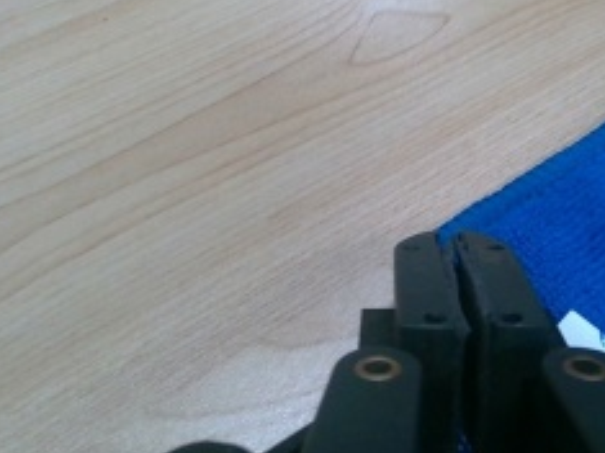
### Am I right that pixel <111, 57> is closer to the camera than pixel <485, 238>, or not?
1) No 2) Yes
1)

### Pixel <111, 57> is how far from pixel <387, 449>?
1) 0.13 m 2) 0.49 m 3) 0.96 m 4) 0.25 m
1)

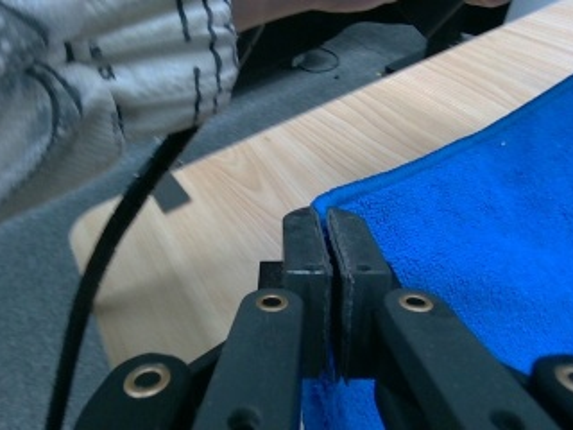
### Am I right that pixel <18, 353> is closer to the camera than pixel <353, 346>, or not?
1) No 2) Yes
1)

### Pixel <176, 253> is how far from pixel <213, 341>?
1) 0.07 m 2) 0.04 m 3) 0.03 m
1)

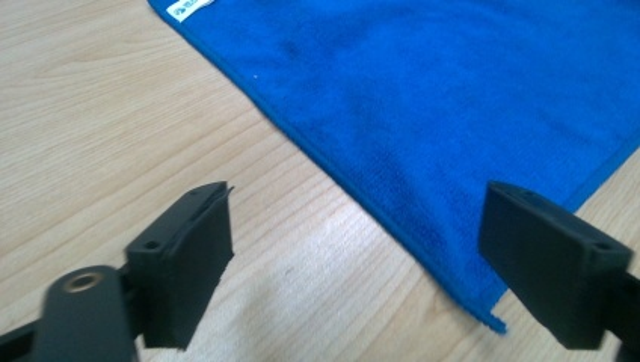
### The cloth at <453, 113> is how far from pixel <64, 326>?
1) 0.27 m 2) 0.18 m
2)

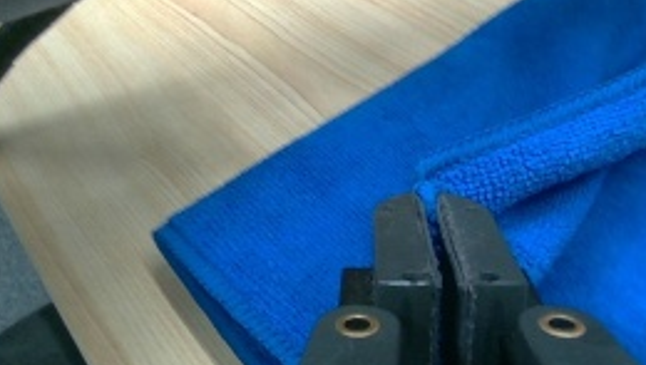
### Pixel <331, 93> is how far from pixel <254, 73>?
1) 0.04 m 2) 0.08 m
1)

